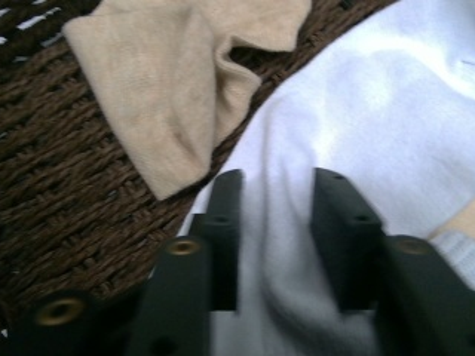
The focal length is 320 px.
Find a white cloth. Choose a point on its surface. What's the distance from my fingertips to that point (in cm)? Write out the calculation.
Where the fingertips would meet: at (271, 199), depth ≈ 11.4 cm
White cloth: at (417, 110), depth ≈ 9.8 cm
Forward = object depth - fingertip depth = 9.8 - 11.4 = -1.6 cm
Right of the fingertips ≈ 4.3 cm
Down from the fingertips ≈ -2.8 cm
Total distance = √(forward² + right² + down²) = √((-1.6)² + 4.3² + (-2.8)²) = 5.4 cm
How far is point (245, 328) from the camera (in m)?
0.09
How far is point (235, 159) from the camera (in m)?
0.11
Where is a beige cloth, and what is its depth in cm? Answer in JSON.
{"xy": [152, 46], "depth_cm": 12.9}
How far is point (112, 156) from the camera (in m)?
0.14
